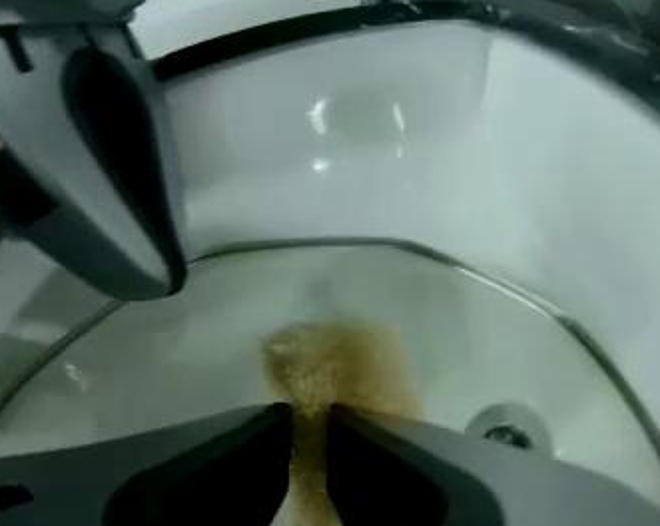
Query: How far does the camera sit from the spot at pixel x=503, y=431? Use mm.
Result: Approx. 152 mm
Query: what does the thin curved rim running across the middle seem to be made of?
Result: it looks like it's made of shiny metal.
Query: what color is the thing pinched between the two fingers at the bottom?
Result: tan or yellowish brown
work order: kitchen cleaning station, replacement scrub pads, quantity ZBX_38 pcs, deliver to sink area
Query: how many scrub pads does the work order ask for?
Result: ZBX_38 pcs
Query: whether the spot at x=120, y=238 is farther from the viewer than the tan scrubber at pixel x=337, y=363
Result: No
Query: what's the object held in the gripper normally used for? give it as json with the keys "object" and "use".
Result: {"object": "scrubber", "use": "scrubbing dishes and surfaces clean"}
